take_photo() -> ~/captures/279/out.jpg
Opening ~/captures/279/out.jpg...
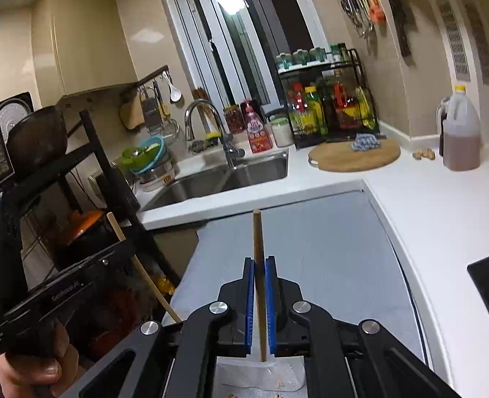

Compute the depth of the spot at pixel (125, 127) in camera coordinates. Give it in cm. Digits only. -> 124.6
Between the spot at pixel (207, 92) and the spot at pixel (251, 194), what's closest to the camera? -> spot at pixel (251, 194)
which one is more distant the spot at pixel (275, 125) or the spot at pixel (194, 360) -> spot at pixel (275, 125)
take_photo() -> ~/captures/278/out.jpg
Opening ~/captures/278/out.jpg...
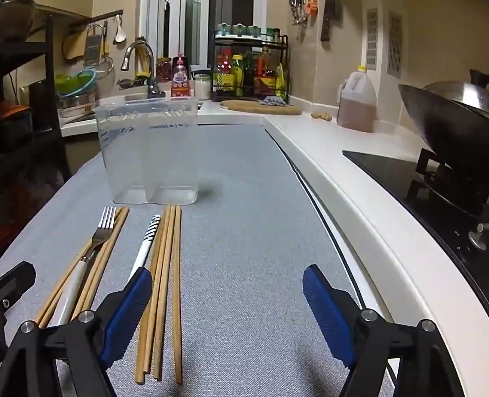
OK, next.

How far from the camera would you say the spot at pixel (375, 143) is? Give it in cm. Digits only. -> 58.4
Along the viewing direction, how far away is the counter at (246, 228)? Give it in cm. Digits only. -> 29.2
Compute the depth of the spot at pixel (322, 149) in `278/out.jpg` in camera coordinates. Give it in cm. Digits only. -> 45.3
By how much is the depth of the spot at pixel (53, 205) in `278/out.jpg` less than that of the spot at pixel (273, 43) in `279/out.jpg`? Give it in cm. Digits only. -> 67.3
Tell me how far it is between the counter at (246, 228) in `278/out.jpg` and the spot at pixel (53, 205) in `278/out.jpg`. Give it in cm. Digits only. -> 34.0
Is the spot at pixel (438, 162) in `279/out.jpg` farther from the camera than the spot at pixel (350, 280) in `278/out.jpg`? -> Yep
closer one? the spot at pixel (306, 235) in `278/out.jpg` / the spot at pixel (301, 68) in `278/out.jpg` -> spot at pixel (306, 235) in `278/out.jpg`
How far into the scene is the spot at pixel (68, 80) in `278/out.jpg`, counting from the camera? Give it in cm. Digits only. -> 81.5
